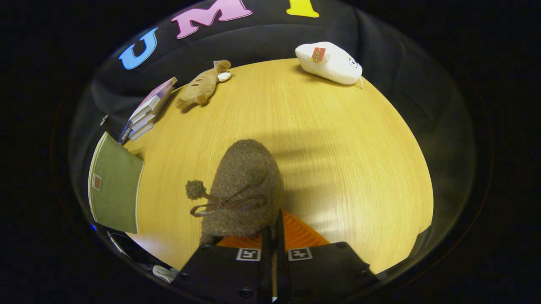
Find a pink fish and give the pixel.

Not in the image.

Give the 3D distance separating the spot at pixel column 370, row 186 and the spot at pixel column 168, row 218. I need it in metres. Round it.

0.35

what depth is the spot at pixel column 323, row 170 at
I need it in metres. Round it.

0.19

